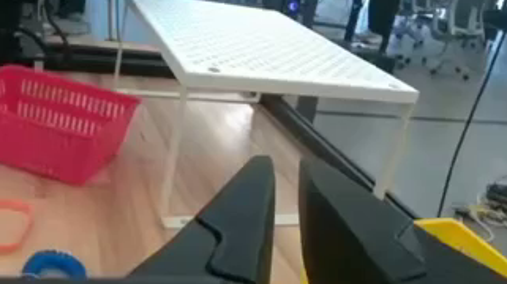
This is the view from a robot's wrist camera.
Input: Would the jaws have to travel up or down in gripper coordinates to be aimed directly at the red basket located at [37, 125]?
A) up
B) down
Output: B) down
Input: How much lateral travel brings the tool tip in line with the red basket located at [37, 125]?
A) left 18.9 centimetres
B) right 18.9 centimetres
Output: A) left 18.9 centimetres
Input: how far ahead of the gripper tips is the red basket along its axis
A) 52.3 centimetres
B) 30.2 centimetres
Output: B) 30.2 centimetres
